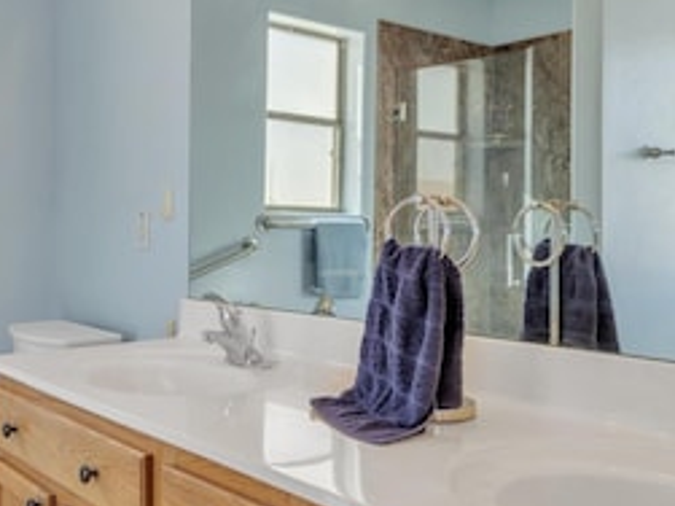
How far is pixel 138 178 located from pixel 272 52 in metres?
0.66

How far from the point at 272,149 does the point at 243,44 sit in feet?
0.91

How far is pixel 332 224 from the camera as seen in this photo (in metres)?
1.78

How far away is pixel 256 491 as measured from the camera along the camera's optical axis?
1062 millimetres

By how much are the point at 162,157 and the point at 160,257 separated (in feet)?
0.91

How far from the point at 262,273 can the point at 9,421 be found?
649mm

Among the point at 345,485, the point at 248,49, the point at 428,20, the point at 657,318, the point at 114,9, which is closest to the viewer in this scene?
the point at 345,485

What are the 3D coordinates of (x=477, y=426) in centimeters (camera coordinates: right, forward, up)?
(20, 123, -25)

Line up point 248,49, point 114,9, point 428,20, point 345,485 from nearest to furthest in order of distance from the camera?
point 345,485 → point 428,20 → point 248,49 → point 114,9

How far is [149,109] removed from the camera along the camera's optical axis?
89.5 inches

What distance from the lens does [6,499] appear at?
1743mm

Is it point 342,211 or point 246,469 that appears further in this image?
point 342,211

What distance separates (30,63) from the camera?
9.13 feet

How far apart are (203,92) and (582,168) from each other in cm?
109

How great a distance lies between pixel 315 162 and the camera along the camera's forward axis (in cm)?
184

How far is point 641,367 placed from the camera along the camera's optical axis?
1.21 m

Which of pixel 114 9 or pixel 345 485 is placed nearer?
pixel 345 485

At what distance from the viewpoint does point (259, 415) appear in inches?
51.1

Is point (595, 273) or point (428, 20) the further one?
point (428, 20)

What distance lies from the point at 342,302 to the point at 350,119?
15.4 inches

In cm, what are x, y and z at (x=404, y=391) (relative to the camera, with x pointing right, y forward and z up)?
(10, 124, -20)

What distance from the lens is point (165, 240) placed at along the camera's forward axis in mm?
2229

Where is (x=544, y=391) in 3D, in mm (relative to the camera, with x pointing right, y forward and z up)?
(318, 1322, -213)
